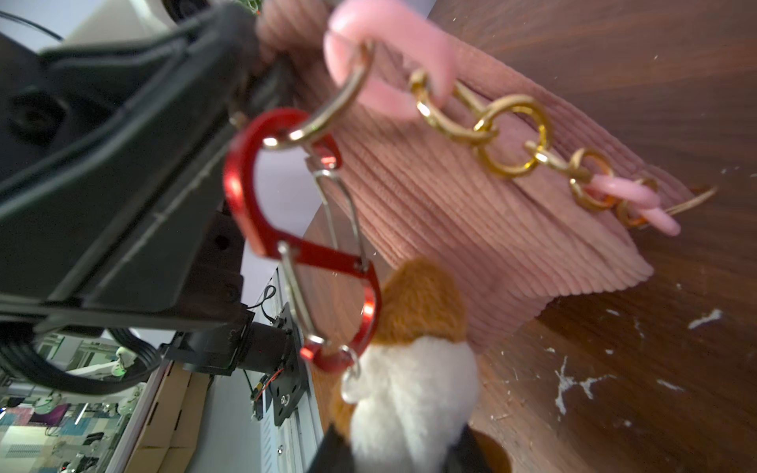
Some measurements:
| fingertip aim correction toward the salmon-pink ribbed bag at 524,248 | 4.8 centimeters to the right, 4.1 centimeters up. |
| fingertip plane to the salmon-pink ribbed bag at 524,248 | 2.3 centimeters. |
